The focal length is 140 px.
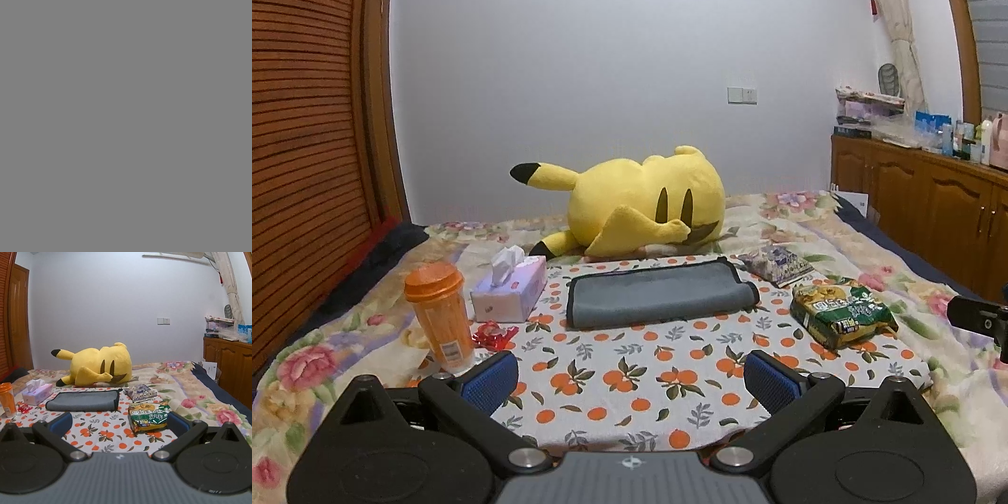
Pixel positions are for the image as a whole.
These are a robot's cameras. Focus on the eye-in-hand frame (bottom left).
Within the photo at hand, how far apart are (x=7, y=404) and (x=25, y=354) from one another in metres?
1.738

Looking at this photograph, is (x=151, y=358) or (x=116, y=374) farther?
(x=151, y=358)

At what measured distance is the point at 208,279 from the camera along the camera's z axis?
150.8cm

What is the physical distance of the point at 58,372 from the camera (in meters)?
1.166

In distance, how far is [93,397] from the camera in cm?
62.5

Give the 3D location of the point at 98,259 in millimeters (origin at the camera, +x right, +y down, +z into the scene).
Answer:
(-374, -1691, 1499)

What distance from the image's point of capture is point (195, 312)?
1.698 metres

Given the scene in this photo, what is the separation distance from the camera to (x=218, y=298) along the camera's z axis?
62.25 inches

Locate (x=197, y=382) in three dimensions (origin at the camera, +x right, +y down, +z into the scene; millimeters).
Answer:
(442, 30, 808)

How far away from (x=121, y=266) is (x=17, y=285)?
5.152ft

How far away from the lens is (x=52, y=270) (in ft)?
5.000

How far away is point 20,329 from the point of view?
1597 millimetres

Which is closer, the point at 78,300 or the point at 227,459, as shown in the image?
the point at 227,459

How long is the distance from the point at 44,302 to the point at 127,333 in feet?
4.505

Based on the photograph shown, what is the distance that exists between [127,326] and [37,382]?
1.463 metres

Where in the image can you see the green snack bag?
(148, 417)

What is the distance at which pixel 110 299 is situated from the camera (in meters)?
1.701

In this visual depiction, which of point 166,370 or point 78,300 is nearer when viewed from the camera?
point 166,370
